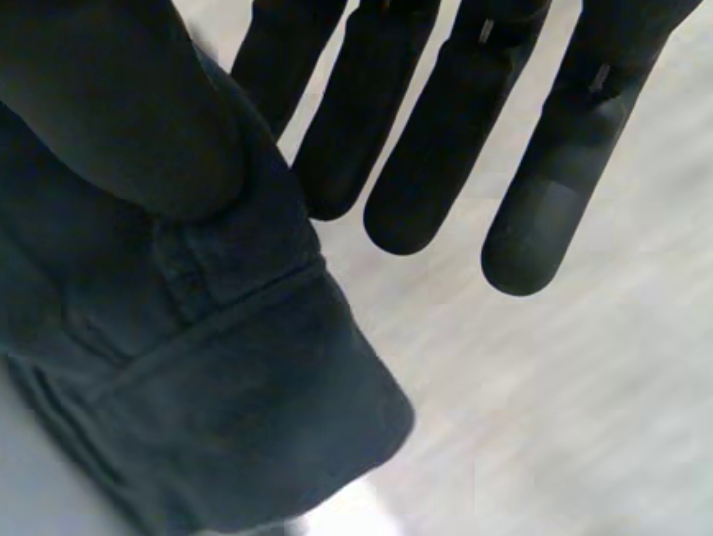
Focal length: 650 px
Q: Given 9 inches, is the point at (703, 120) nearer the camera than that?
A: nope
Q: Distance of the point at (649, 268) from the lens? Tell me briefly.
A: 20.4 inches or so.
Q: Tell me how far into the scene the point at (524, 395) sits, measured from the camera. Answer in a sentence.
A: The depth is 21.2 inches.
